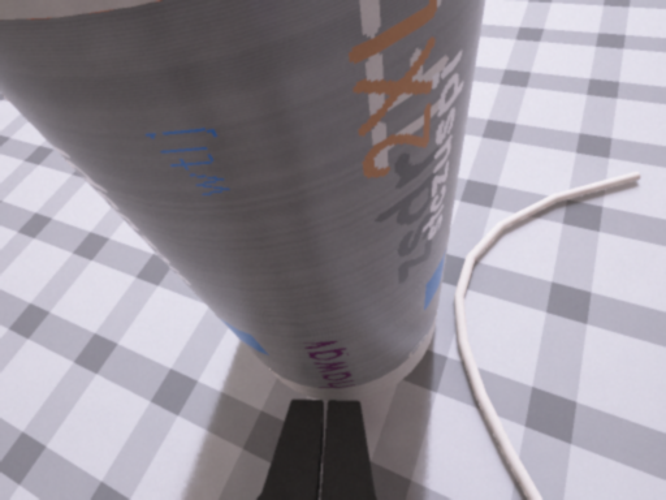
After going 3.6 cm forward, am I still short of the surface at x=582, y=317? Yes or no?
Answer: no
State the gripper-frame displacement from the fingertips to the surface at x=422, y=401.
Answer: 2.7 cm to the right, 0.1 cm up, 0.7 cm forward
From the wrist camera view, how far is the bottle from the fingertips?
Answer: 9.0 cm
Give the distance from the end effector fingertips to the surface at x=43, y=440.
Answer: 9.0 cm
